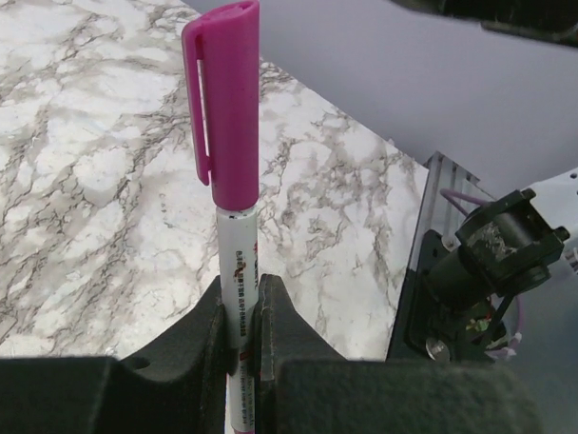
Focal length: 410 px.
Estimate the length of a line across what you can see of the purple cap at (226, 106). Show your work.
True span ~ 1.4 cm
Opposite edges: (189, 106), (257, 106)
Span in pixels = 257 - 189 = 68 px
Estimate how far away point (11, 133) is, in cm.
37.7
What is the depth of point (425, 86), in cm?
63.8
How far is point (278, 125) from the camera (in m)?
0.569
